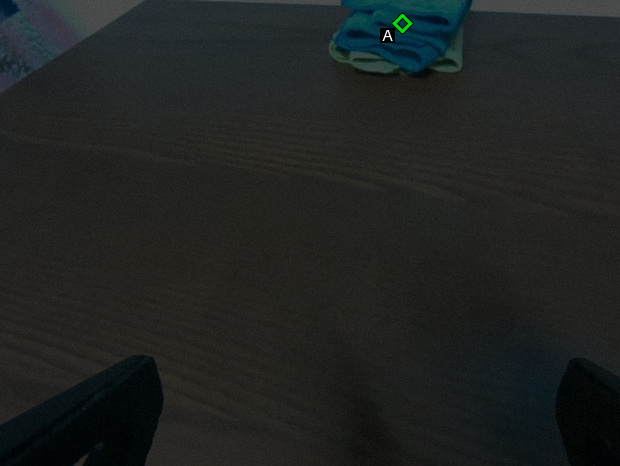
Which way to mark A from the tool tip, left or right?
Right.
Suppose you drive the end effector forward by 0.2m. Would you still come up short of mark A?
Yes.
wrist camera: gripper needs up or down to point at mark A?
Up.
